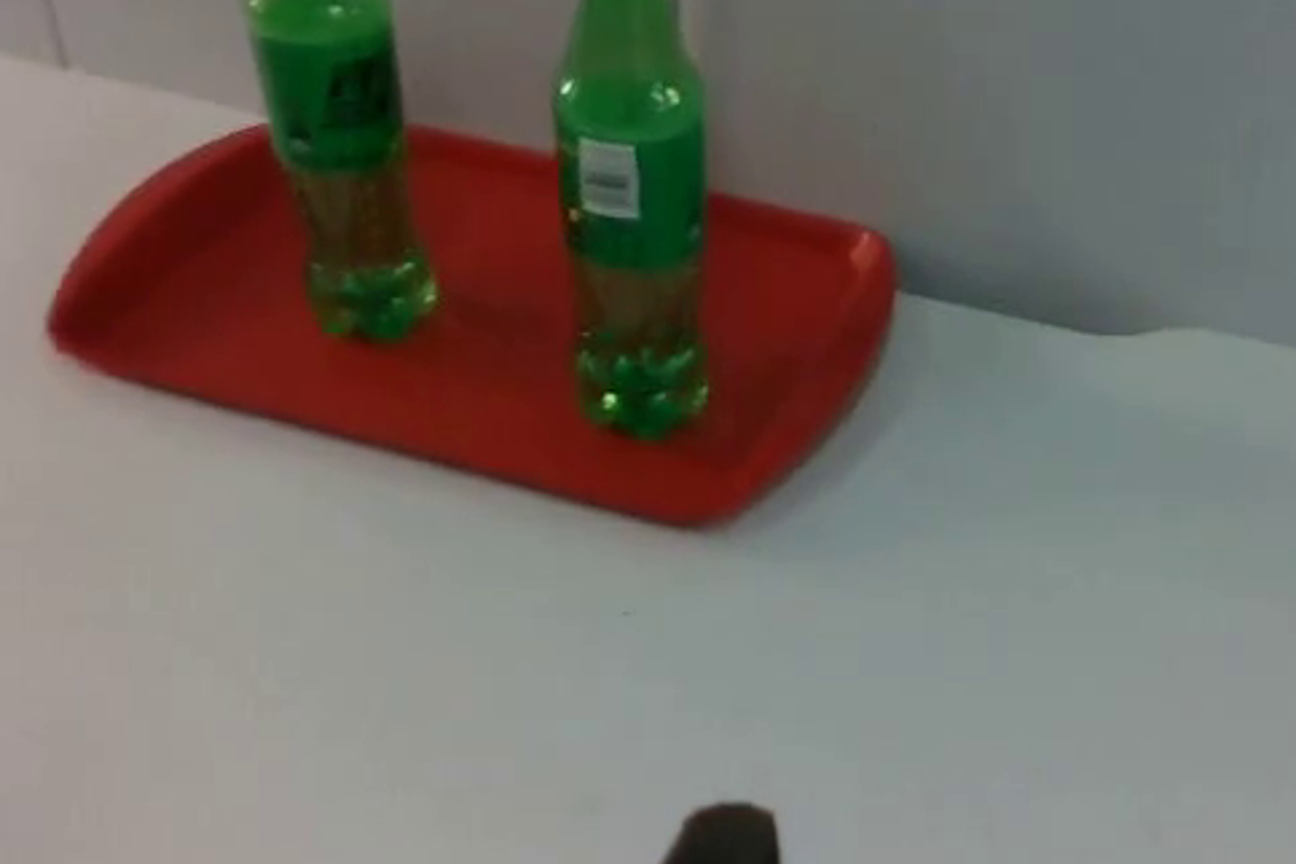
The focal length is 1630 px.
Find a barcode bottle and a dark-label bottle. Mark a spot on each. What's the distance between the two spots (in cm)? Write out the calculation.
Barcode bottle: pixel (631, 178), depth: about 67.0 cm
Dark-label bottle: pixel (328, 97), depth: about 71.1 cm
Difference in the image plane: about 14.2 cm
Depth difference = 71.1 - 67.0 = 4.1 cm
Distance = sqrt(difference in the image plane^2 + depth difference^2) = sqrt(14.2^2 + 4.1^2) = 14.8 cm
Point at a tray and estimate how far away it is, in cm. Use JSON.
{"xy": [484, 393], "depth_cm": 76.7}
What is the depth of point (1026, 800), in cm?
60.0
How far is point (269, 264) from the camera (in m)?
0.841
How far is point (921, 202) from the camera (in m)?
0.858
